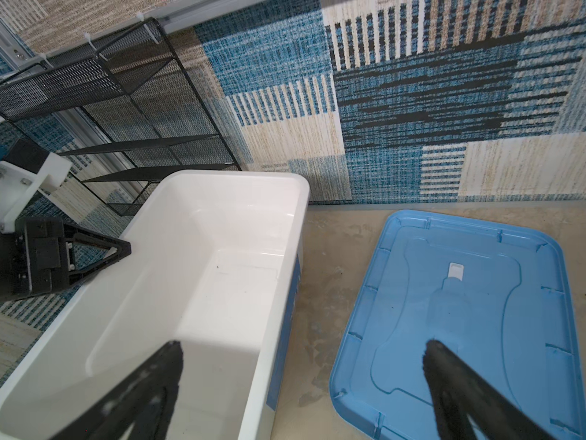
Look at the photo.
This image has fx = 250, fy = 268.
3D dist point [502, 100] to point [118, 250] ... 22.3 in
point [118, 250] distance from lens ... 12.4 in
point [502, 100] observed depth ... 13.9 in
